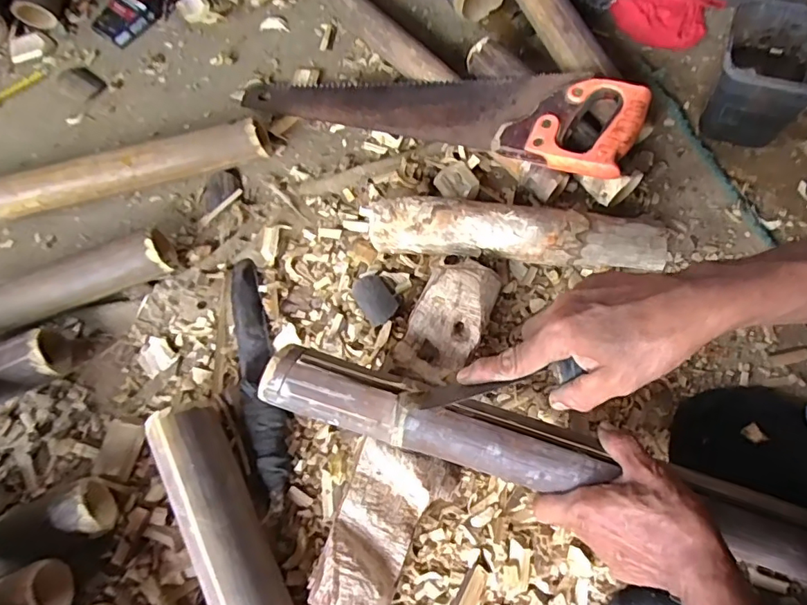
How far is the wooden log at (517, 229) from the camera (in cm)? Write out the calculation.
Opposite edges: (367, 221), (668, 246)
True size ≈ 33.5 cm
Size in the image = √((668 - 367)² + (246 - 221)²) = 302 px
Focal length ≈ 520 px
Depth = focal length × true size / size in the image = 520 × 33.5 / 302 = 57.7 cm
